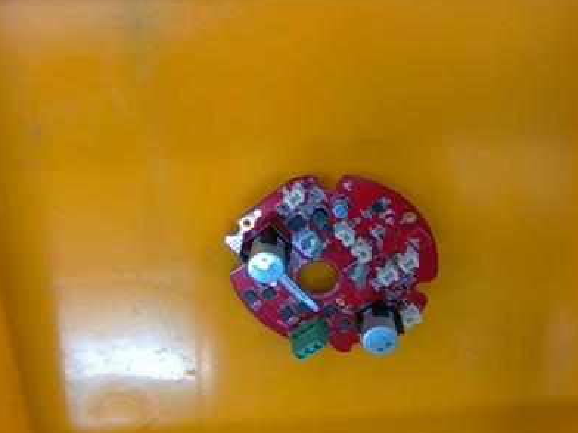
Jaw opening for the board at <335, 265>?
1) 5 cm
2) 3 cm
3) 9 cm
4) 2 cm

3)

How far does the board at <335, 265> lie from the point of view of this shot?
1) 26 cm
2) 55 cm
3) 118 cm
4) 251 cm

1)

